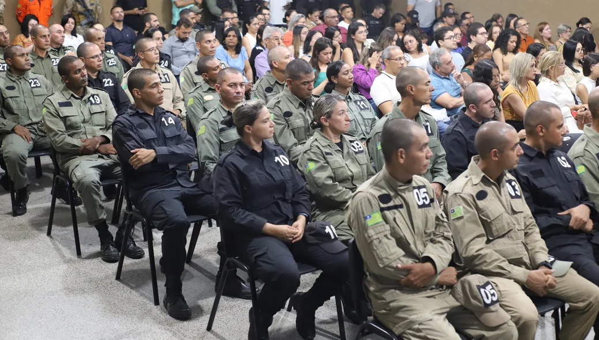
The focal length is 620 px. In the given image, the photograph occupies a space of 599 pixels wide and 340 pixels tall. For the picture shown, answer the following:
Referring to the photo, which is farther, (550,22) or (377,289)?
(550,22)

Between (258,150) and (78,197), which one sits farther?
(78,197)

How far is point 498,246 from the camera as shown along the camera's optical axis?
105 inches

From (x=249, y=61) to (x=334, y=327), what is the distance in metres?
4.33

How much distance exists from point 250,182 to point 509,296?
1279mm

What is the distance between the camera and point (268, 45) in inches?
268

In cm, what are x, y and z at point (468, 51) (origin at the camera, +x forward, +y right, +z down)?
(792, 215, -151)

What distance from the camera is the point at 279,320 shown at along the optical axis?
3.35m

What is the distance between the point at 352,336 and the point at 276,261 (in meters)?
0.66

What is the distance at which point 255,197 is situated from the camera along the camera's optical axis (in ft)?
9.99

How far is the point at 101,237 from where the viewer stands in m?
4.14

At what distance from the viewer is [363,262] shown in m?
2.49

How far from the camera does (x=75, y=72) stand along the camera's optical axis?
4340 millimetres

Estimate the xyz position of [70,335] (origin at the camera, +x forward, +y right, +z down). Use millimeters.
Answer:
(3178, -1166, 843)

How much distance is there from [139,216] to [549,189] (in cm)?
221

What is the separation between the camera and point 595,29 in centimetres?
1055

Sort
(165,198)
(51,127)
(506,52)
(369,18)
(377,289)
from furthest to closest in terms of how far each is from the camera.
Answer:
(369,18) > (506,52) > (51,127) > (165,198) > (377,289)

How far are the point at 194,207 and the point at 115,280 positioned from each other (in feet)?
2.25

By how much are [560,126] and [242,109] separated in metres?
1.60

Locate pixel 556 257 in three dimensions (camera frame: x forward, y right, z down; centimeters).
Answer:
(299, 123, 42)

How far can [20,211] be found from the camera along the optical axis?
484cm

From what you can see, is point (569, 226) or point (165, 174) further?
point (165, 174)

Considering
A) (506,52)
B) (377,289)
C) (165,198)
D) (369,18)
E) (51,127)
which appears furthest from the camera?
(369,18)
